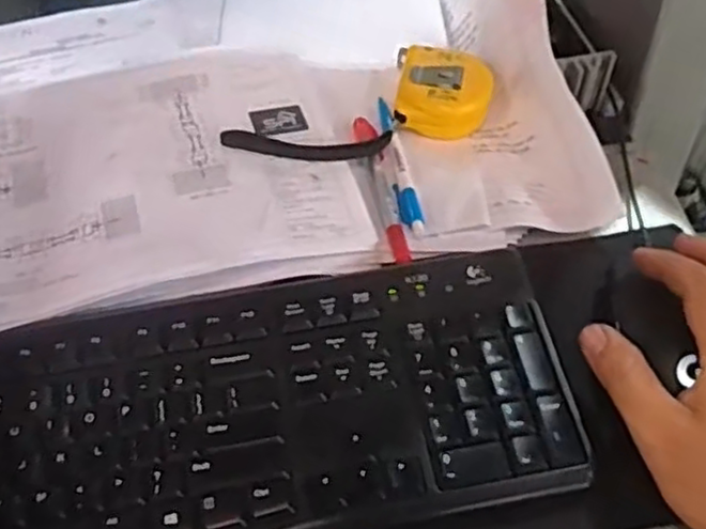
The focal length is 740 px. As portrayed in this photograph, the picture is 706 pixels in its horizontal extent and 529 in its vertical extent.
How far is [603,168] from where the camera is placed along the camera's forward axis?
469 mm

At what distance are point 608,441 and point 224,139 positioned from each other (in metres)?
0.296

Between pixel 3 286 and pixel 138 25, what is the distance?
0.853 feet

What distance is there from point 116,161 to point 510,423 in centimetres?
29.1

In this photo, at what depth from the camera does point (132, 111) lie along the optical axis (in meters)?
0.509

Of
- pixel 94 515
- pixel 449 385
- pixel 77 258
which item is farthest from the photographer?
pixel 77 258

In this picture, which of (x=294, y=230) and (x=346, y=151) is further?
(x=346, y=151)

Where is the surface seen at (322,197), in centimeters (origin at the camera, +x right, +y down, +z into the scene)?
(-1.9, -4.1, 46.3)

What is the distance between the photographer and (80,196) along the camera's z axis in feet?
1.511

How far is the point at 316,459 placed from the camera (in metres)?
0.367

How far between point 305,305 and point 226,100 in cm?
18.0

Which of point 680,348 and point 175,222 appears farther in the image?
point 175,222

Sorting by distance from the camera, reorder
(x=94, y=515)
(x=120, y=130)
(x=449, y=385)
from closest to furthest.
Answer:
(x=94, y=515)
(x=449, y=385)
(x=120, y=130)

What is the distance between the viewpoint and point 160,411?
381 mm

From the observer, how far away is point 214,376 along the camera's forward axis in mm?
392

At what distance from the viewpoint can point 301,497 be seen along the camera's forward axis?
35.6cm

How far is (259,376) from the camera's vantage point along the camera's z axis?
39.4 centimetres

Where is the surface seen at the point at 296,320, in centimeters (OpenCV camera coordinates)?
(-3.1, 3.1, 41.1)

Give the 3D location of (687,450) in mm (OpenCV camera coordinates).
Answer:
(156, 87, 342)

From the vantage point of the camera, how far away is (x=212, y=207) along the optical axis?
0.450 meters

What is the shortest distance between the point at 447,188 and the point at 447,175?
0.014 meters

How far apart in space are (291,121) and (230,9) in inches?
5.89
